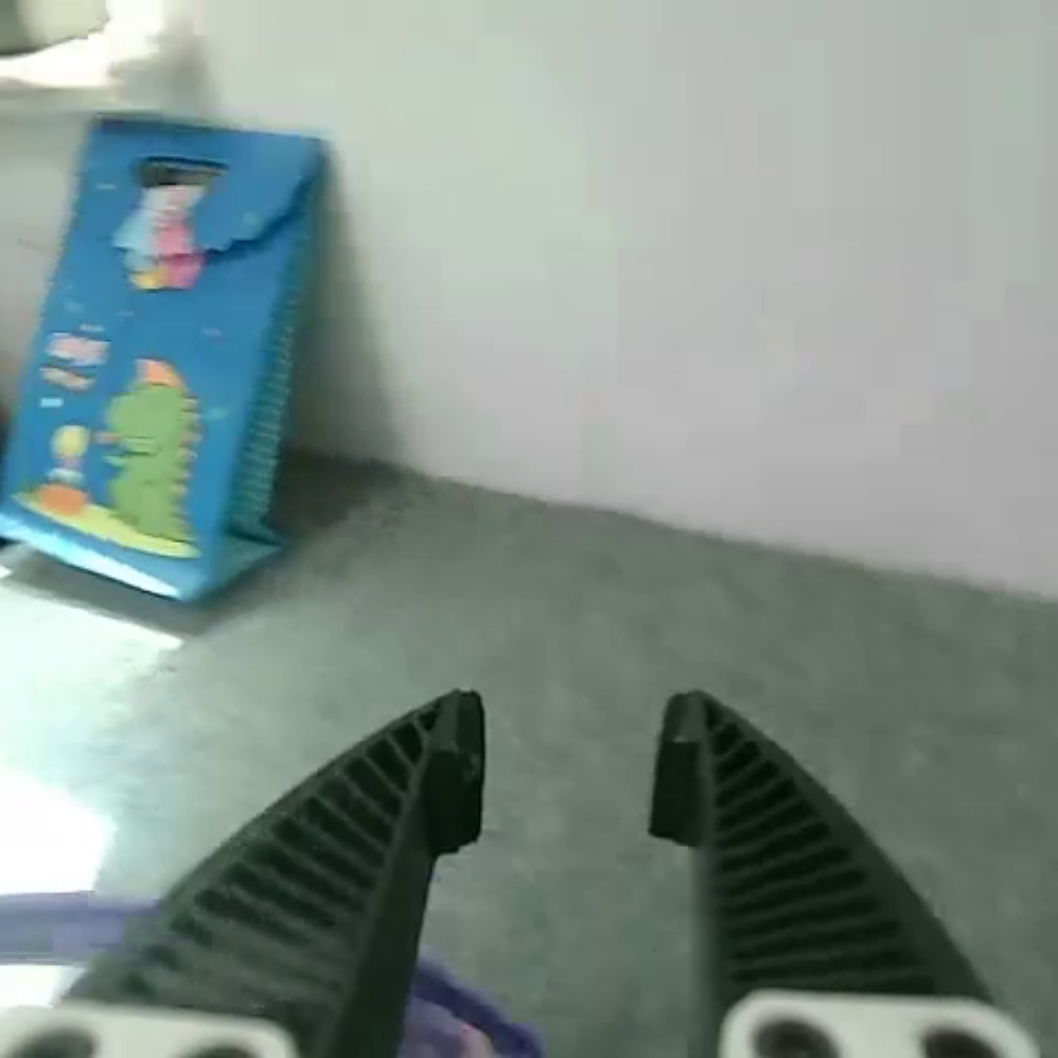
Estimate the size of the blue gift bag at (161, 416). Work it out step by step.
Actual size ~ 26.8 cm
Opposite edges: (117, 581), (238, 130)
Size in the image = sqrt((238 - 117)**2 + (581 - 130)**2) = 467 px
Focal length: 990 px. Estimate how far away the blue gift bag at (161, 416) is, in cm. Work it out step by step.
Depth = focal length * actual size / size in the image = 990 * 26.8 / 467 = 56.8 cm
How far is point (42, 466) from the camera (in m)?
0.623
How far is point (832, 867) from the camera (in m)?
0.094
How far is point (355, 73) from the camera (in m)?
0.524
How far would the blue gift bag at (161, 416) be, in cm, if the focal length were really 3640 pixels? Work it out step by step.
Depth = focal length * actual size / size in the image = 3640 * 26.8 / 467 = 208.9 cm
